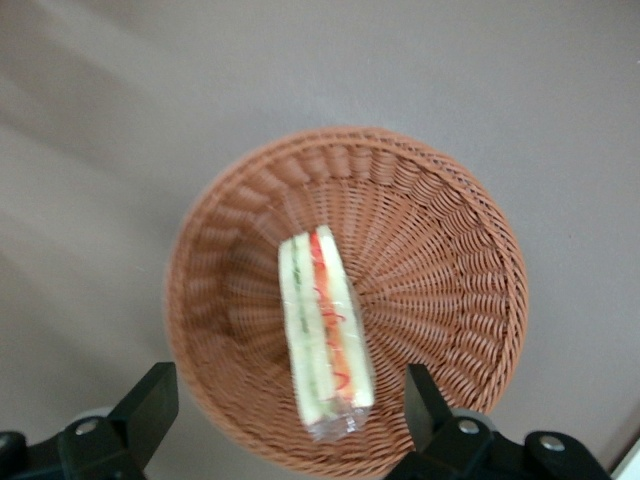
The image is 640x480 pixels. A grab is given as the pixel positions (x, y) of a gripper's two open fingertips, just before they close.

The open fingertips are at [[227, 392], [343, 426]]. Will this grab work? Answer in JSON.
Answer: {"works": false, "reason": "slips"}

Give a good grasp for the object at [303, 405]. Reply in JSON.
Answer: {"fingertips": [[273, 361], [393, 350]]}

